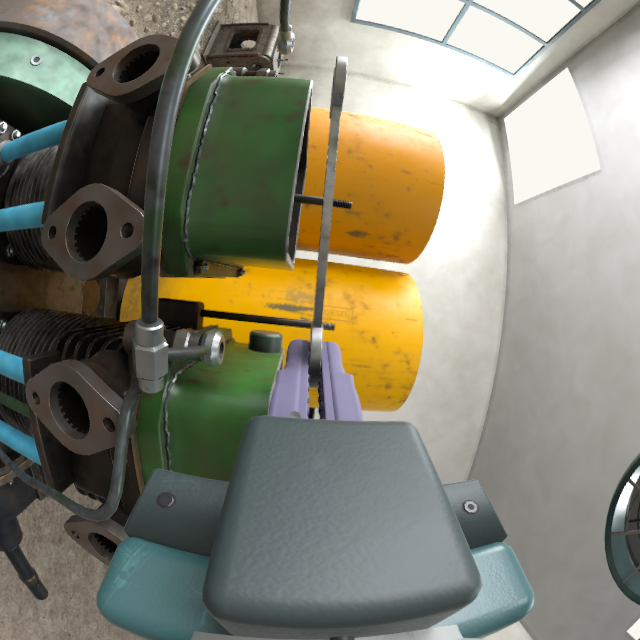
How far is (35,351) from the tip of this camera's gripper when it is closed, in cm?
25.1

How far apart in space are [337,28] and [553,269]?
298.3 centimetres

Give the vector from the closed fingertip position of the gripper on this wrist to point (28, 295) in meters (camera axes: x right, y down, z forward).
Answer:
(-0.357, -0.050, 0.059)

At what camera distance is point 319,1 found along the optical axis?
4.553 ft

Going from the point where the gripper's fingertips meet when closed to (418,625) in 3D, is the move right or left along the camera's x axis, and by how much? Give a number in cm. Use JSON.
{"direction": "right", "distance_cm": 1.6}

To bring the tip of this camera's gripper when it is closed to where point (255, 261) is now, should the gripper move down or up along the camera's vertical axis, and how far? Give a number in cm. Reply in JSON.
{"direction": "up", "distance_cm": 6.1}

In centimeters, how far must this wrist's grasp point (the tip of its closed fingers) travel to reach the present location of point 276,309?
59.2

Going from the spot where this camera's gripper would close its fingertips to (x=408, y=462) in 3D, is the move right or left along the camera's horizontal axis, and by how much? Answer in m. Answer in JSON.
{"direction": "right", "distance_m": 0.017}

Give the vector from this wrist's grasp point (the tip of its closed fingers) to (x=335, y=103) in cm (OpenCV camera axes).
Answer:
(1.1, -12.5, -5.4)

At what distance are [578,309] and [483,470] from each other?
6.415 feet

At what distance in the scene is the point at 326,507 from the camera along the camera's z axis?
0.101 feet

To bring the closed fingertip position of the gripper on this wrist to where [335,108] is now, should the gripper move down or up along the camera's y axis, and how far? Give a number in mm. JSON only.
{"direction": "up", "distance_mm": 123}

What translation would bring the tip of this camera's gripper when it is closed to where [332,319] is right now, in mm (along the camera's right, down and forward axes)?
(37, -21, 589)

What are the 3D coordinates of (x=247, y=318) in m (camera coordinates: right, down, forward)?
(-0.076, -0.002, 0.297)

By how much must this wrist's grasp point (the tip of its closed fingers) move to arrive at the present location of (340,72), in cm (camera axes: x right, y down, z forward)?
(1.4, -13.7, -6.6)

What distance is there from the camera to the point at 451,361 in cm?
263.7

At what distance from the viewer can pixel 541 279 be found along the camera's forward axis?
210.2cm

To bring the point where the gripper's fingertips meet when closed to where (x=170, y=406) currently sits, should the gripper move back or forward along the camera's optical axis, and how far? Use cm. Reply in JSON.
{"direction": "back", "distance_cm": 2.4}

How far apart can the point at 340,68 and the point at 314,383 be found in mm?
157

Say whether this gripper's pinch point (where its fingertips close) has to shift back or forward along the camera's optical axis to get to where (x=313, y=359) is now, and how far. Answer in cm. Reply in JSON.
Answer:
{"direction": "back", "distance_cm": 3.3}
